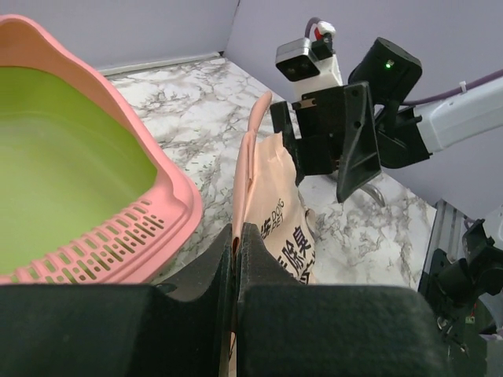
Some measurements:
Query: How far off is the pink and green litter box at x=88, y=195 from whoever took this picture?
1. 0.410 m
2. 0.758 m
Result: 1. 0.410 m
